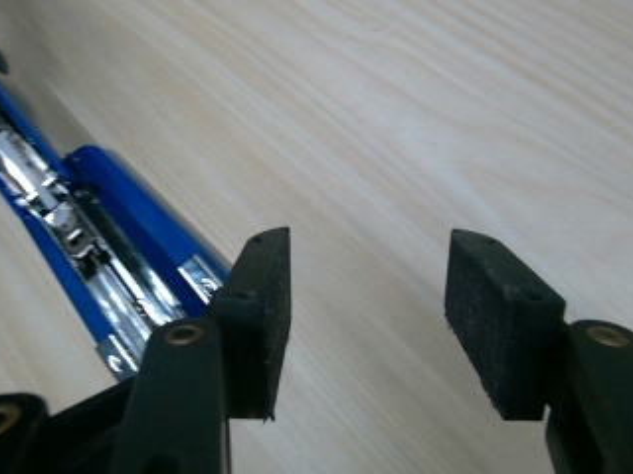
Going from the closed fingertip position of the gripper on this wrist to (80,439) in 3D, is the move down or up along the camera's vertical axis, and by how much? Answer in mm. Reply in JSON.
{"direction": "down", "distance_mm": 22}

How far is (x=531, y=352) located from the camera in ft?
0.229

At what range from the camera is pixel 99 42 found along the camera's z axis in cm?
23.9

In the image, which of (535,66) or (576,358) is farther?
(535,66)

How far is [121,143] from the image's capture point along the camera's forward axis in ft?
0.710

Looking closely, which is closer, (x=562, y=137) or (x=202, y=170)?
(x=562, y=137)

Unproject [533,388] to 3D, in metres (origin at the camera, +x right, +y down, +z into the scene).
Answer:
(0.037, 0.026, 0.071)

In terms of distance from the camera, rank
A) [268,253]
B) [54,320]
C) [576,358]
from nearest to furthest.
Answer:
[576,358]
[268,253]
[54,320]

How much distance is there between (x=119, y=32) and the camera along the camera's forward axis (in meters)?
0.238

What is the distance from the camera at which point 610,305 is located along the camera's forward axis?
0.501 ft

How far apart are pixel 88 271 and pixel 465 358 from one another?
15.2cm

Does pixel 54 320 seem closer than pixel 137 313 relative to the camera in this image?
No

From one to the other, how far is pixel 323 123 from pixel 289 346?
0.328 feet

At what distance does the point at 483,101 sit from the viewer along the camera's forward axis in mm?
185

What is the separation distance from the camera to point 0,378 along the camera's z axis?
0.634 ft

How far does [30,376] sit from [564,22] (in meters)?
0.284

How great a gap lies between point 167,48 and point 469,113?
0.158 m

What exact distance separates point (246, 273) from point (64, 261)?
0.457 feet

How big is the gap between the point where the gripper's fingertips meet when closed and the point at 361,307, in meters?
0.063

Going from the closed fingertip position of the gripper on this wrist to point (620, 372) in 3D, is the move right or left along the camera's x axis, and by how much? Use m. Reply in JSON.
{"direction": "right", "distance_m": 0.029}

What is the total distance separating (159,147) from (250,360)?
0.546 ft

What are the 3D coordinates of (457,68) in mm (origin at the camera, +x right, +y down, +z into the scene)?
(64, -77, 192)

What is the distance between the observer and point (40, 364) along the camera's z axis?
0.629 feet

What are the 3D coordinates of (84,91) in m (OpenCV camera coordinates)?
(-0.123, -0.077, 0.231)

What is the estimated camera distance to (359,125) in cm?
19.3

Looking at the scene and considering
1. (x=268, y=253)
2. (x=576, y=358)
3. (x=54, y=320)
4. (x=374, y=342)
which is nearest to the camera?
(x=576, y=358)

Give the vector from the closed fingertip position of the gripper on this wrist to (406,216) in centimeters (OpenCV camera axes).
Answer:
(2.4, -1.5, 6.5)
